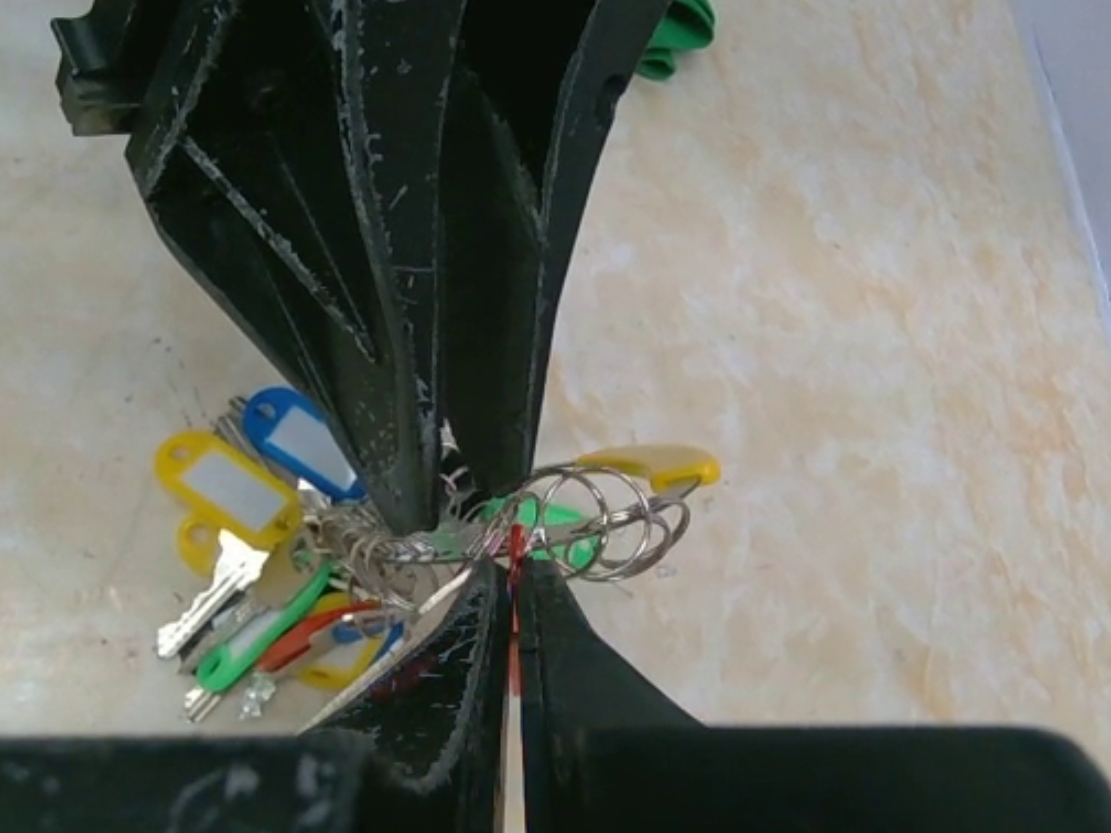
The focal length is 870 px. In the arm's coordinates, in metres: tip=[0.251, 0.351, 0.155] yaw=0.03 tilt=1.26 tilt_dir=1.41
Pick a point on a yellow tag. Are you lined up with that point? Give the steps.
Yellow tag: at (208, 477)
Spot straight below the gripper: (298, 654)
Offset right in the image ≈ -0.032 m
Offset up in the image ≈ 0.052 m
Image right, in the arm's axes = (cos(yaw), sin(yaw)) = (cos(0.03), sin(0.03)) = (1.000, 0.030)
Image up, in the arm's axes = (-sin(yaw), cos(yaw)) = (-0.030, 1.000)
Move = offset right · image right + offset up · image up = -0.032 · (1.000, 0.030) + 0.052 · (-0.030, 1.000) = (-0.034, 0.051) m
Target = tip + move = (0.251, 0.351) + (-0.034, 0.051) = (0.217, 0.402) m
Distance to move = √((-0.034)² + 0.051²) = 0.061 m
Lined up (within 0.02 m)? 0.061 ≥ 0.02, so no
